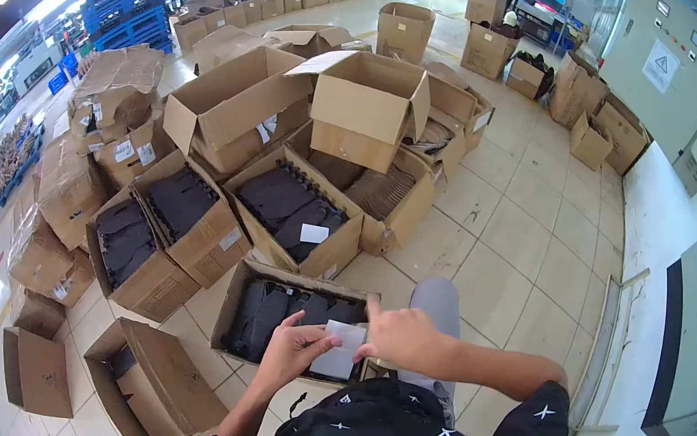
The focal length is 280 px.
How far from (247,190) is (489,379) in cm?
94.9

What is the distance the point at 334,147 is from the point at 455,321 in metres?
0.71

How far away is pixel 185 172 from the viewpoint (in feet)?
3.42

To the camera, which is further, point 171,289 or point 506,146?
point 506,146

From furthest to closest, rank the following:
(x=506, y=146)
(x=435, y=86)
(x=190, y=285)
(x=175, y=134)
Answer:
(x=506, y=146) → (x=435, y=86) → (x=190, y=285) → (x=175, y=134)

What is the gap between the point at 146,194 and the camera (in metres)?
0.97

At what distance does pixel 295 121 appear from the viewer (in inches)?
46.18

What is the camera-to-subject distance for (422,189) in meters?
1.09

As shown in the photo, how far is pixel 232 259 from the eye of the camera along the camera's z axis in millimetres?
1074

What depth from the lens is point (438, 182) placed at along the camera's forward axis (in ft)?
4.47

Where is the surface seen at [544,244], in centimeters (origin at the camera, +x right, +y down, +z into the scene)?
(109.3, 14.6, 124.1)

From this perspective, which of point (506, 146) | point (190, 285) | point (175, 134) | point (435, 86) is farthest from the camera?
point (506, 146)

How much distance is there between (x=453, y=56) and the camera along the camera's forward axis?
2416 millimetres

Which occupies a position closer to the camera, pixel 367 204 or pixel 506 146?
pixel 367 204

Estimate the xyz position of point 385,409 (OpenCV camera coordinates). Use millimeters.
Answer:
(71, 356, 416)

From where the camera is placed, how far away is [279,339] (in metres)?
0.34

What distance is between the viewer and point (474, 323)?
3.352 ft

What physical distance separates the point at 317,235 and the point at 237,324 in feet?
1.31

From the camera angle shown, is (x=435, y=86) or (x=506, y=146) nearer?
(x=435, y=86)

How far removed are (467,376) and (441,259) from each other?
36.39 inches

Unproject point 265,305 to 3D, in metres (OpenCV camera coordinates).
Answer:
(-0.249, 0.262, 0.765)

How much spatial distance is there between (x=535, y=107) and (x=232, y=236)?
2651 millimetres

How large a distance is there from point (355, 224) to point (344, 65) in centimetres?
59.4
